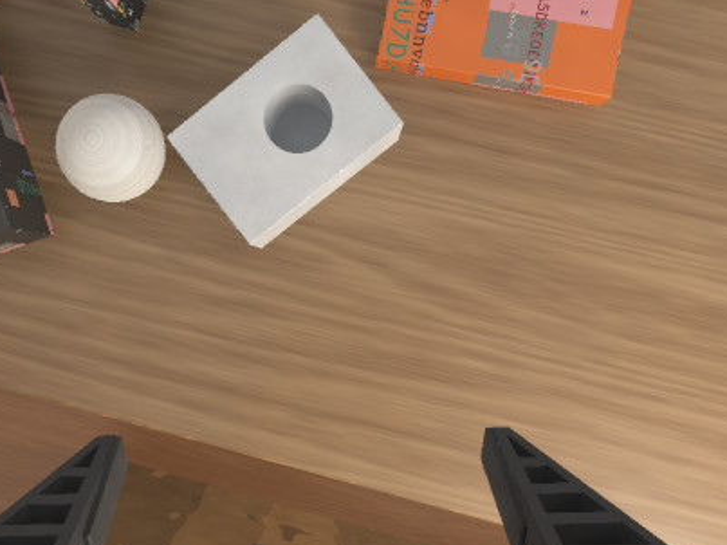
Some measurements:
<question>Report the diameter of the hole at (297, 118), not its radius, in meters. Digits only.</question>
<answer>0.040</answer>
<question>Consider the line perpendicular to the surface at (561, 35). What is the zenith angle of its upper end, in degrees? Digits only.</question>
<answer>0</answer>
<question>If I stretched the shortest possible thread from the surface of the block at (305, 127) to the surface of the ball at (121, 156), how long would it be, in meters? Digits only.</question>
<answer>0.007</answer>
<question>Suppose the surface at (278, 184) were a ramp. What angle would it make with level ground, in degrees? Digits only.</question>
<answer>0</answer>
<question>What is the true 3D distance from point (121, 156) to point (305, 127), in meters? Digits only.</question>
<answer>0.118</answer>
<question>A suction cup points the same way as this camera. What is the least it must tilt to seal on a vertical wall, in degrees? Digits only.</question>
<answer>89</answer>
